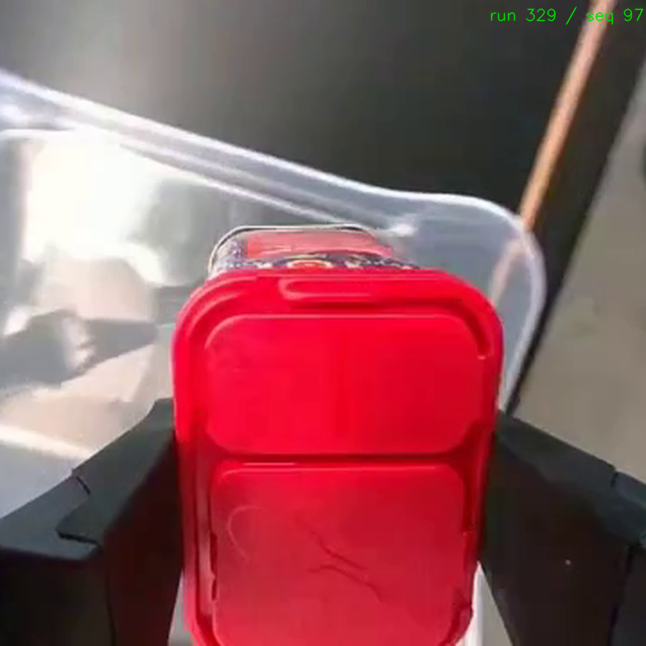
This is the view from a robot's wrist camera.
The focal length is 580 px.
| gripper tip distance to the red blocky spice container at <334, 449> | 22 millimeters. |
